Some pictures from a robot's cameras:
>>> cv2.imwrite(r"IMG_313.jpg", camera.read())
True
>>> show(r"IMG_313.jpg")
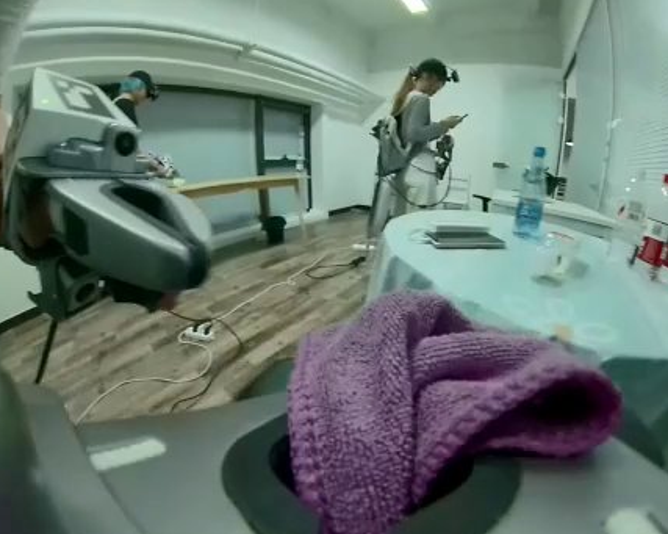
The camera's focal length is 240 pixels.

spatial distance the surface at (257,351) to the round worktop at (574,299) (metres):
1.31
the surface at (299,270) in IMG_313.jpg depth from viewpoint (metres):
2.18
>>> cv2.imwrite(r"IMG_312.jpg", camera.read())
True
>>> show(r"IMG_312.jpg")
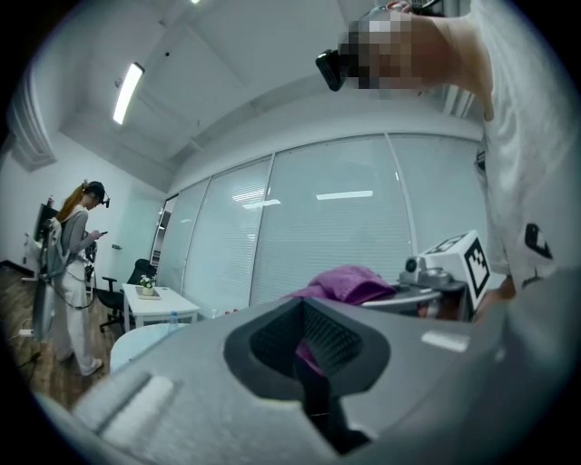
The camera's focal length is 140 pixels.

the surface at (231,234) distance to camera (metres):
1.29
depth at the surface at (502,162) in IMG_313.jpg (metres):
2.67
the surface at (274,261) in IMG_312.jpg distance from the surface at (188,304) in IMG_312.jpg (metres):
1.07
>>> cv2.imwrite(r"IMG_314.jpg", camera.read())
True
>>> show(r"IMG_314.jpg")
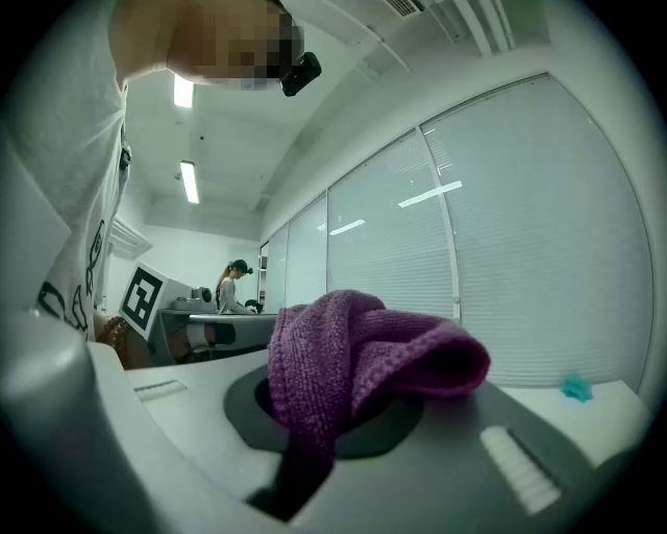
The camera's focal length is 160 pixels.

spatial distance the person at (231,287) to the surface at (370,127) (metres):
2.25
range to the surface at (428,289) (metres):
0.82
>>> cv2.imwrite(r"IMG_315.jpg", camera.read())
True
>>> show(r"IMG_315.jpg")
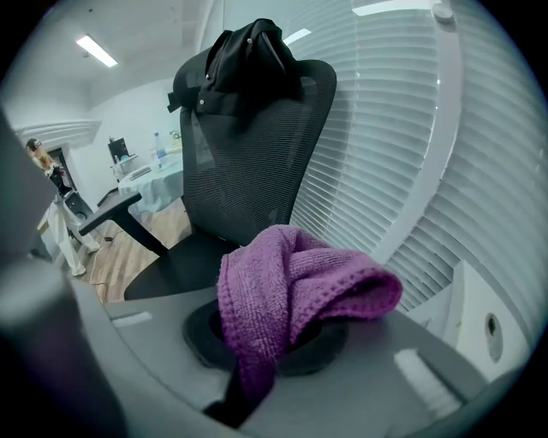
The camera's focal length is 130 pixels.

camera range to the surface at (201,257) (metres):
0.46
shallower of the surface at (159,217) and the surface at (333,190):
surface at (333,190)
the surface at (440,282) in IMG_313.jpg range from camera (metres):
0.30
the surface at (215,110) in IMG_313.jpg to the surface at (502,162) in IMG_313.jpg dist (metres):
3.99
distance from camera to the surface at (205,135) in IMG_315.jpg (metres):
0.36
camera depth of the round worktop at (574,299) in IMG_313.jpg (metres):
0.22
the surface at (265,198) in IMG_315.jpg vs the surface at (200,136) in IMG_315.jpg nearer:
surface at (265,198) in IMG_315.jpg
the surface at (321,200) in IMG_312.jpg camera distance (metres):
1.03
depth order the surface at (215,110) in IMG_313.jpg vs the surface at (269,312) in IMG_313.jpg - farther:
surface at (215,110) in IMG_313.jpg
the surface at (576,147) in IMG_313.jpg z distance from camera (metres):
1.38
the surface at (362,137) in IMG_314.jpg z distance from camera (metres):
1.39
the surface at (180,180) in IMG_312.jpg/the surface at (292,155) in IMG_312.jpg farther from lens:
surface at (180,180) in IMG_312.jpg
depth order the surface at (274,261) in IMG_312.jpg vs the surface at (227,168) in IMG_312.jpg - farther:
surface at (227,168) in IMG_312.jpg
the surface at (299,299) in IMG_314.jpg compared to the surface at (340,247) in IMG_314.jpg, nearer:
surface at (340,247) in IMG_314.jpg
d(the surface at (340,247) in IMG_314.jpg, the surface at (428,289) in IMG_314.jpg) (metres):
0.88
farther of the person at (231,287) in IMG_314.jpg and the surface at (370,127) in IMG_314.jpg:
person at (231,287) in IMG_314.jpg
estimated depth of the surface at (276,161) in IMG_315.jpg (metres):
0.26
